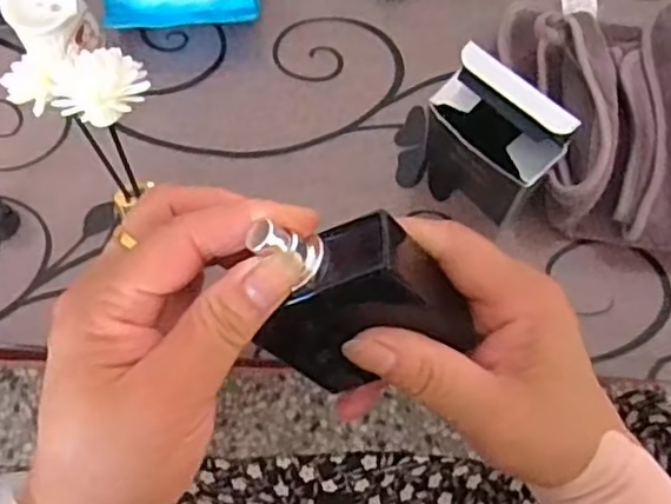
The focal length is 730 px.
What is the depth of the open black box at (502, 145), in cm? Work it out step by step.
Edge pixels: (525, 79), (437, 200)
Actual size ≈ 8.6 cm
Size in pixels = √((525 - 437)² + (200 - 79)²) = 150 px
Depth = focal length × actual size / size in pixels = 730 × 8.6 / 150 = 41.9 cm
